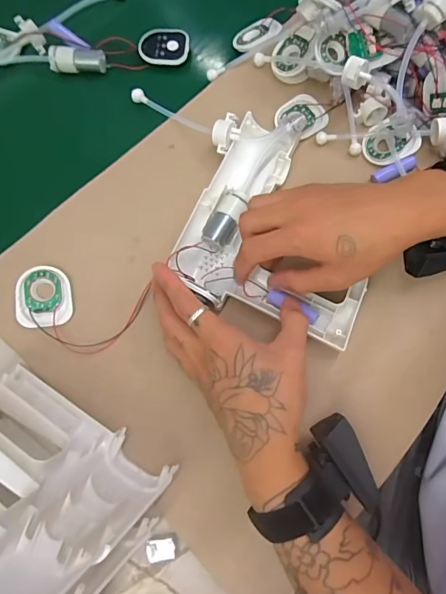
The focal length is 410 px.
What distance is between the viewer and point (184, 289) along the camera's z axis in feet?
1.17

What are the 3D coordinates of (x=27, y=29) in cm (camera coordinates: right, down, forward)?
(-22.1, -31.1, 48.8)

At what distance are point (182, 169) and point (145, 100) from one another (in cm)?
9.4

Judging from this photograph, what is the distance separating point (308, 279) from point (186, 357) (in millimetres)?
122

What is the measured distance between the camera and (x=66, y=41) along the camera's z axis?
0.49 metres

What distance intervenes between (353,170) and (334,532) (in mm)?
345

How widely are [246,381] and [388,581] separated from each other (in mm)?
164

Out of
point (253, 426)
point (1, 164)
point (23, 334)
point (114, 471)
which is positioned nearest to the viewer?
point (253, 426)

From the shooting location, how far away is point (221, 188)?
16.66 inches

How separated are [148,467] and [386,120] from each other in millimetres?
418

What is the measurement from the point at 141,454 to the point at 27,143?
18.18 inches

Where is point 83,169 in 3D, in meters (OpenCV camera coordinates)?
(-0.206, -0.196, 0.639)

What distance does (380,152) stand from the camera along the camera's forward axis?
1.403ft

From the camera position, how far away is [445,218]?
0.30m

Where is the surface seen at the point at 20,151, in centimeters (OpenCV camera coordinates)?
(-27.9, -20.7, 60.2)

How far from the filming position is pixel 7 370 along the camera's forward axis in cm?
40.4

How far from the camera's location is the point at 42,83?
540 mm

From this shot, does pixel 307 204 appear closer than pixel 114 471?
Yes

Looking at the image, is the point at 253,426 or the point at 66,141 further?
the point at 66,141

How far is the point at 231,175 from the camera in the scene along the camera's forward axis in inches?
16.60

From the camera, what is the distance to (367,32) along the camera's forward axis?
40.0 centimetres

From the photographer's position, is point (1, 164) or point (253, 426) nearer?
point (253, 426)

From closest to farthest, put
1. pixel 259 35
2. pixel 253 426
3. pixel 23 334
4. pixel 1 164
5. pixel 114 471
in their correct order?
pixel 253 426, pixel 114 471, pixel 23 334, pixel 259 35, pixel 1 164
